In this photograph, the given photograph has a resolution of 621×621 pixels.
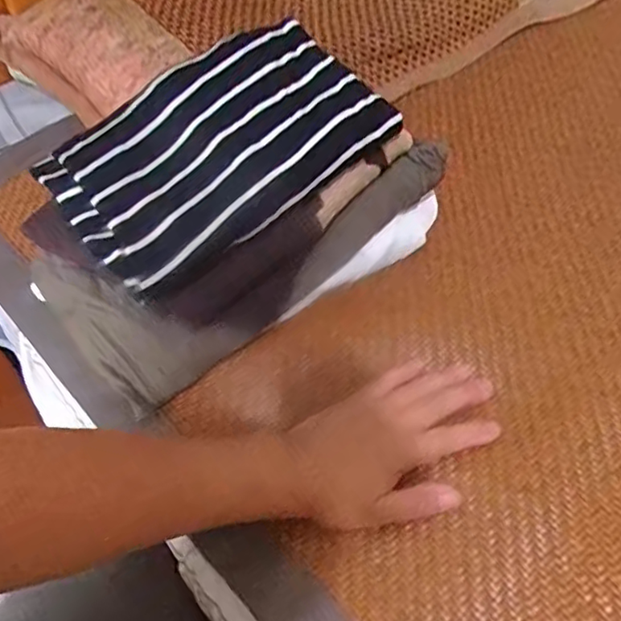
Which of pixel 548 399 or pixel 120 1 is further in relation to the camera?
pixel 120 1

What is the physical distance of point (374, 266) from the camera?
51.3 cm

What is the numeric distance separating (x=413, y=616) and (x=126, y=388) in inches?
10.09

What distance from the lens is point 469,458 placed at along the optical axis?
43.2 centimetres

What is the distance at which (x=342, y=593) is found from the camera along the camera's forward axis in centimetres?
38.5

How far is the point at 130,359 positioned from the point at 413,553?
245 millimetres

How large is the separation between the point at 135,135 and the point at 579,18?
2.040 ft

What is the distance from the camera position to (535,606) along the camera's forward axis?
0.373m

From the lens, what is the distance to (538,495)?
409 mm

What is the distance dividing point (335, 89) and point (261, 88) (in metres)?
0.057

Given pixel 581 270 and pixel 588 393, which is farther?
pixel 581 270

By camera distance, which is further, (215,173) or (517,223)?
(517,223)

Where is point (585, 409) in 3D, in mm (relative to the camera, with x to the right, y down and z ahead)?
(200, 72, 444)

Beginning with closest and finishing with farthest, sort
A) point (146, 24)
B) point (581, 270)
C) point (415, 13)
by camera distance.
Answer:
point (581, 270), point (146, 24), point (415, 13)

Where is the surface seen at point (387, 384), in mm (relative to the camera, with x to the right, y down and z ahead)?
(58, 56, 459)

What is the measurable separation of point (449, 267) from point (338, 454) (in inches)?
8.14

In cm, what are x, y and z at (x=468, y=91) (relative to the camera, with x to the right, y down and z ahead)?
(18.3, -25.5, 69.6)

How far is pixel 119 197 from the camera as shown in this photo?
418 mm

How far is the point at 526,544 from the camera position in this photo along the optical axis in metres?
0.392

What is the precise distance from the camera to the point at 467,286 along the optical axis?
523 millimetres

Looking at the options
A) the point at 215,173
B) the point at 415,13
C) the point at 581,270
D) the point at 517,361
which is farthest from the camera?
the point at 415,13

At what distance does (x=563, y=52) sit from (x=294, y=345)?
0.517 metres

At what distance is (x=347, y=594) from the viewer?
0.384 metres
